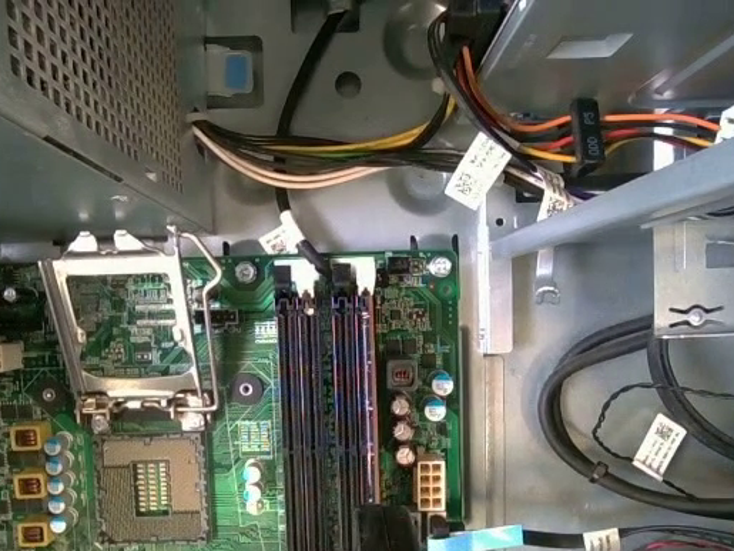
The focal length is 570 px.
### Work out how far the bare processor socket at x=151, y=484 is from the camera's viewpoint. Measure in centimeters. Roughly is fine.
about 21 cm

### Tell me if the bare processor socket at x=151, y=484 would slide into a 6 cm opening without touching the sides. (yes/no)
yes

